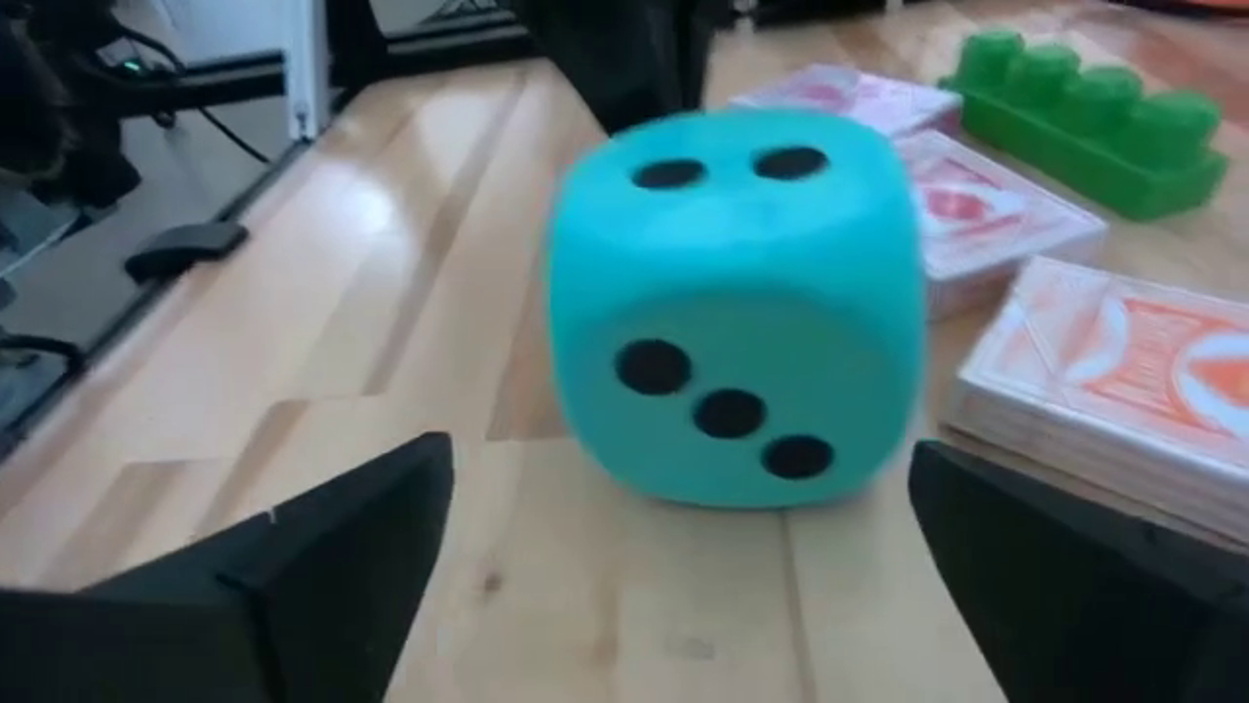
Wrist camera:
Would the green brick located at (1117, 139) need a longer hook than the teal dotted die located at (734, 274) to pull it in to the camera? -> yes
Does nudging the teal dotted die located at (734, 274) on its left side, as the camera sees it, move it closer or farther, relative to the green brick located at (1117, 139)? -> closer
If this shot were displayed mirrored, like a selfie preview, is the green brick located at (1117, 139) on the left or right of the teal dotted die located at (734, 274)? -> left
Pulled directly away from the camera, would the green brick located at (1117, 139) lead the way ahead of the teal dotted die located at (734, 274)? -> yes
